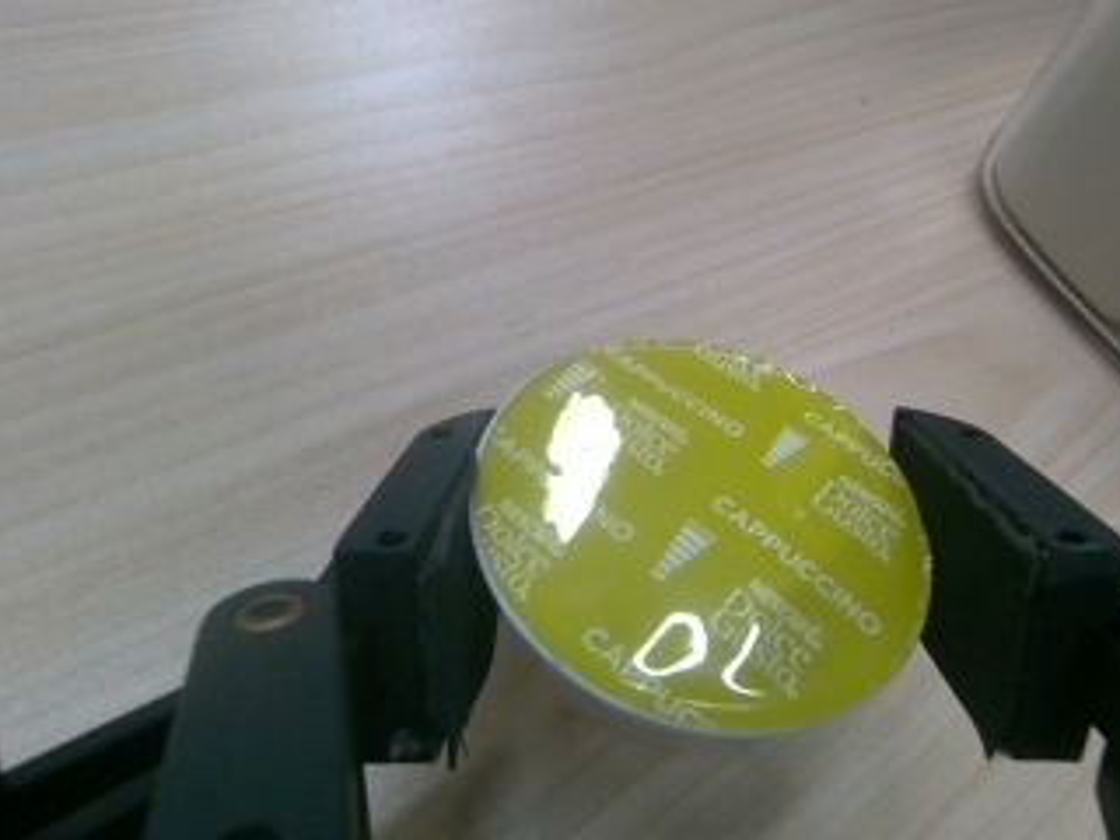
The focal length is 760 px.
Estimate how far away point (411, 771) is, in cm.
10.8
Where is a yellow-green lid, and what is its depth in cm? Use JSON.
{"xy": [701, 540], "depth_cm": 7.9}
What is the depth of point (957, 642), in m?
0.08
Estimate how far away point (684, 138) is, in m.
0.19
